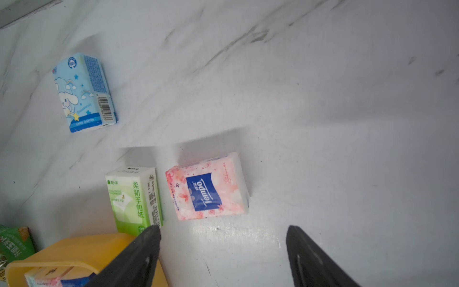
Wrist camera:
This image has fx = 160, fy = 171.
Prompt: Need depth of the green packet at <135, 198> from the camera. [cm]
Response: The camera is 18.0cm from the green packet at <135, 198>.

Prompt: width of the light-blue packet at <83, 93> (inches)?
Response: I'd put it at 2.2in.

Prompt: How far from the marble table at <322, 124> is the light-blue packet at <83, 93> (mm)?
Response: Estimated: 244mm.

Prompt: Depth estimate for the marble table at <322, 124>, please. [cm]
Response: The marble table at <322, 124> sits about 13.8cm away.

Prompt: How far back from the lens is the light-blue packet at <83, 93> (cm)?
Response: Roughly 17.5cm.

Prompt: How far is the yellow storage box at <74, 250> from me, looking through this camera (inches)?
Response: Looks like 7.9in.

